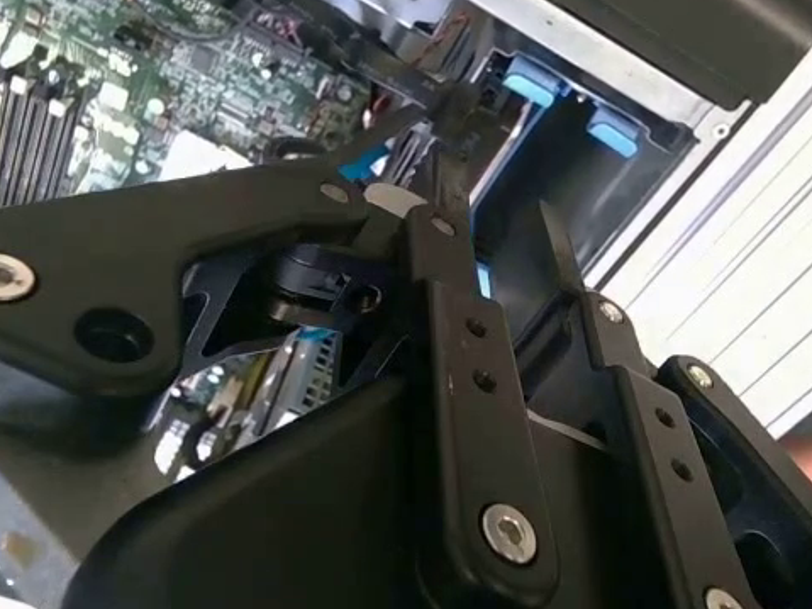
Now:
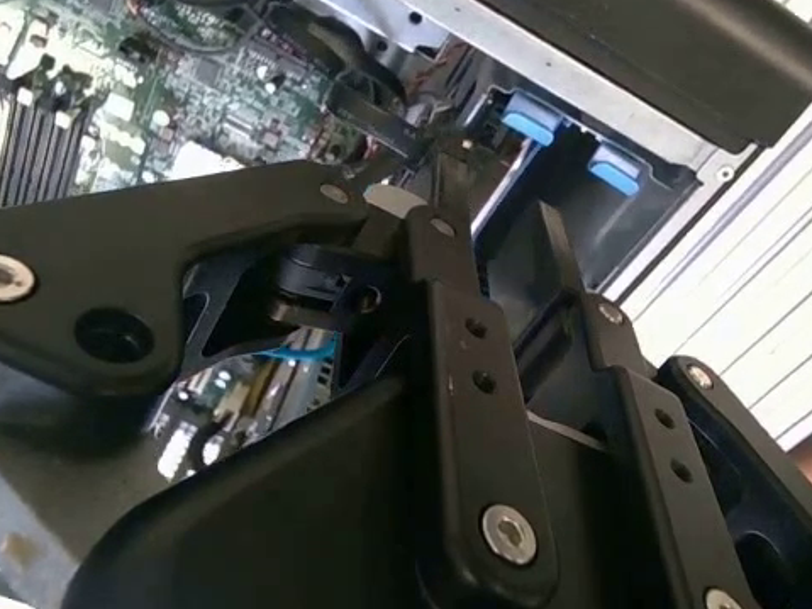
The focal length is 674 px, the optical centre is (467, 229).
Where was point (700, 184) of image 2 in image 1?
[697, 141]
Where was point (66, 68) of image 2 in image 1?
[60, 58]
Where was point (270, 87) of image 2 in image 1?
[265, 74]
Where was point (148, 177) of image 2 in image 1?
[141, 167]
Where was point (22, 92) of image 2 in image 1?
[16, 80]
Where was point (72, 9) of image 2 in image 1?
out of view
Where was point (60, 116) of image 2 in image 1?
[53, 104]
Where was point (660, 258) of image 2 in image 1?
[658, 220]
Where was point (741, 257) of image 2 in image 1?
[730, 241]
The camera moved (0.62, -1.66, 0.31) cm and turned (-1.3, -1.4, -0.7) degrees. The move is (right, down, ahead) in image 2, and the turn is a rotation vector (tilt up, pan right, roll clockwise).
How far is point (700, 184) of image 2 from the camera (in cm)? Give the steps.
In image 1: (697, 141)
Lens distortion: small
With the camera's turn undone = (697, 141) rotated by (1.3, 1.4, 0.7) degrees = (717, 128)
Disparity in y = 128 - 184 = -56 px
Pixels from centre = 128 - 229 = -101 px
Depth = (focal length * move down - pixels from centre * move ahead) / disparity = (674 * (-1.66) - (-101) * 0.31) / (-56) = (-1118.84 - (-31.31)) / (-56) = -1087.53 / (-56) = 19.4 cm
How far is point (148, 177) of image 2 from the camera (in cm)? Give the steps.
In image 1: (141, 167)
Lens distortion: small
With the camera's turn undone = (141, 167) rotated by (1.3, 1.4, 0.7) degrees = (161, 148)
Disparity in y = 148 - 177 = -29 px
Pixels from centre = 148 - 229 = -81 px
Depth = (focal length * move down - pixels from centre * move ahead) / disparity = (674 * (-1.66) - (-81) * 0.31) / (-29) = (-1118.84 - (-25.11)) / (-29) = -1093.73 / (-29) = 37.7 cm
